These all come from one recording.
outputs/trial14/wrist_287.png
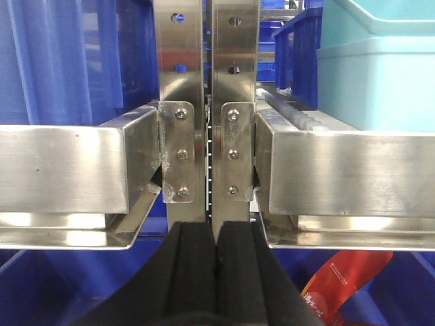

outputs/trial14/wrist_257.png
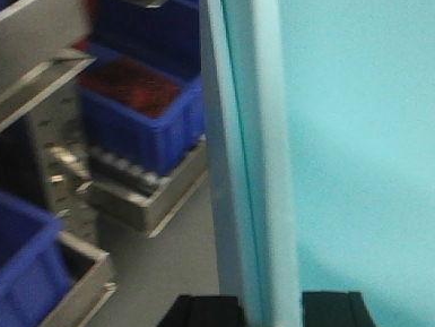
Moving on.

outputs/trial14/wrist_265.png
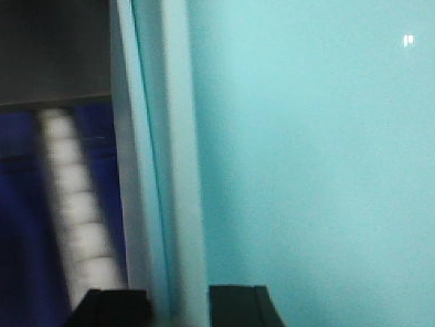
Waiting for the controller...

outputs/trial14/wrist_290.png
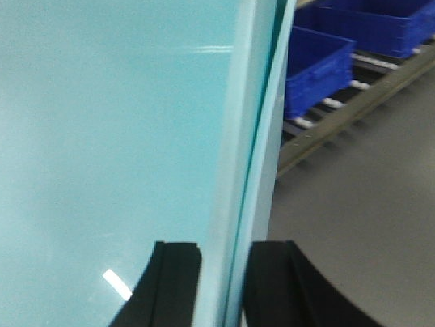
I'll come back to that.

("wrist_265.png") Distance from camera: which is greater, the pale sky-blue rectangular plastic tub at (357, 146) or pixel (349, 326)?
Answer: I'd go with the pale sky-blue rectangular plastic tub at (357, 146).
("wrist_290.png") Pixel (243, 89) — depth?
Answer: Approximately 10.9 centimetres.
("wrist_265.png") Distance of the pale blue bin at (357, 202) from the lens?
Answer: Depth: 20.3 centimetres.
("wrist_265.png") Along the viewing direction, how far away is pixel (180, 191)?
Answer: 10.4 centimetres, roughly.
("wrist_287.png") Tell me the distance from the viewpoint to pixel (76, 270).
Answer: Looks like 87.8 centimetres.
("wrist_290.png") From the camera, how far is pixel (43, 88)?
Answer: About 21.7 centimetres from the camera.
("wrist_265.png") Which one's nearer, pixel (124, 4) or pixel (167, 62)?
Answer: pixel (167, 62)
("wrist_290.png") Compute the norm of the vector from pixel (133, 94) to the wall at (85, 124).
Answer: About 3.1 centimetres.
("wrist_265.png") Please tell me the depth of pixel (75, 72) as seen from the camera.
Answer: That's 55.4 centimetres.
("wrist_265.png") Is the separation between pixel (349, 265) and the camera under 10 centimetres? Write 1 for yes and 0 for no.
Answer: 0
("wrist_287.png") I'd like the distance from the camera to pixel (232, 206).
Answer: Around 40.8 centimetres.
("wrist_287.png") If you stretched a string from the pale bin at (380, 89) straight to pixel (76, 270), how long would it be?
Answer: 84.0 centimetres or so.
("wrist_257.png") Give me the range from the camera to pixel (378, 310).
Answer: Approximately 13.8 centimetres.
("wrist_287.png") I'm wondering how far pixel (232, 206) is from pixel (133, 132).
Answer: Around 19.0 centimetres.
